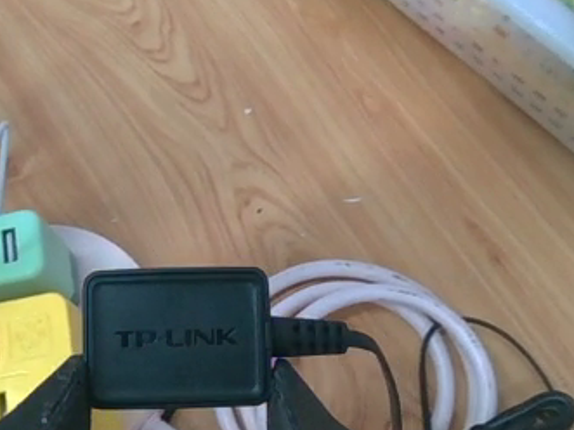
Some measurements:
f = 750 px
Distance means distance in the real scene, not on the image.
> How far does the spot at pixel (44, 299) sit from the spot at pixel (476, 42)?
19.7 centimeters
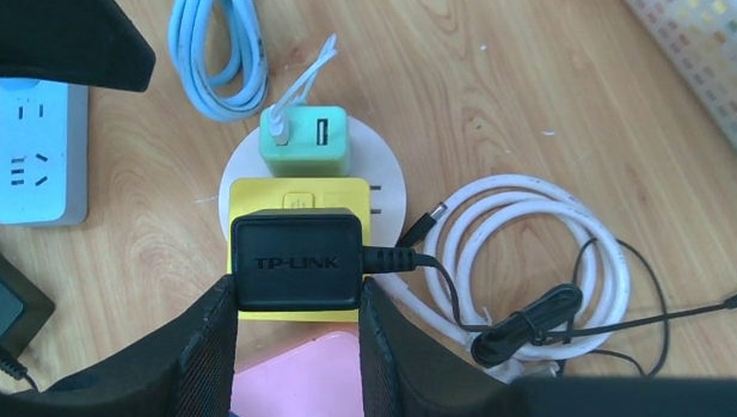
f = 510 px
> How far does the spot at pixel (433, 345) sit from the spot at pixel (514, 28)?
27.7 centimeters
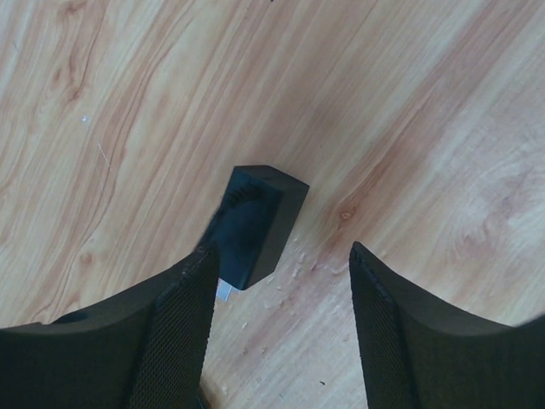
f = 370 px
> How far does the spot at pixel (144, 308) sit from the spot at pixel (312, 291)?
12.0 centimeters
